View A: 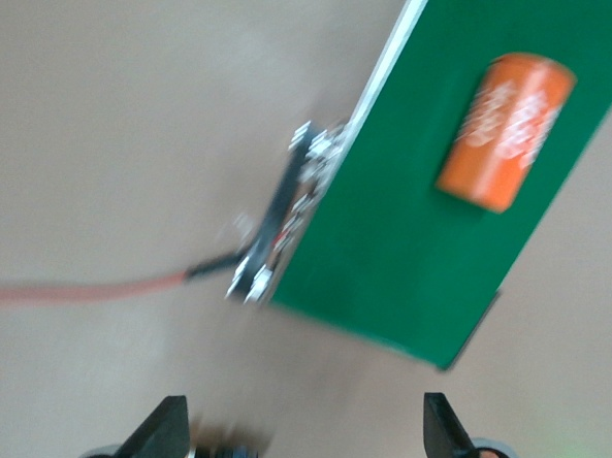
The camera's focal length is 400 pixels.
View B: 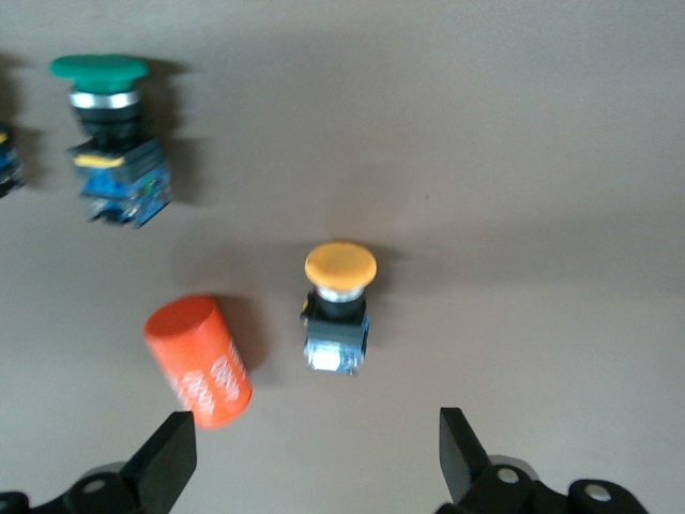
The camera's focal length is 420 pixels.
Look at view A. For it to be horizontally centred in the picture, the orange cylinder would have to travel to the left.
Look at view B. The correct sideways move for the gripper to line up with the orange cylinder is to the left.
